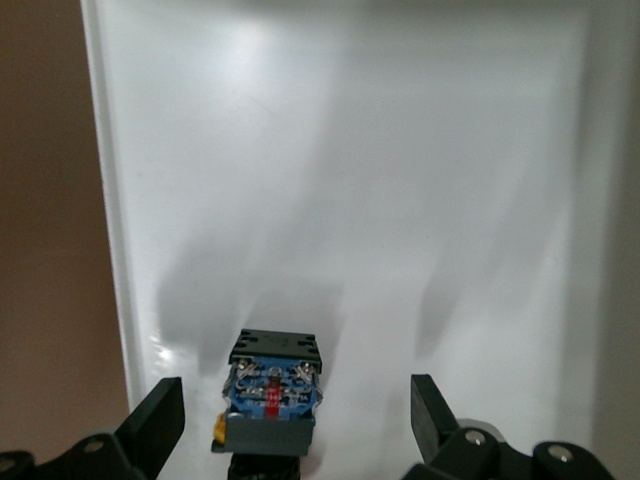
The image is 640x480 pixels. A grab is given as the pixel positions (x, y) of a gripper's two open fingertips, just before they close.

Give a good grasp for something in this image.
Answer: [[201, 374], [341, 384]]

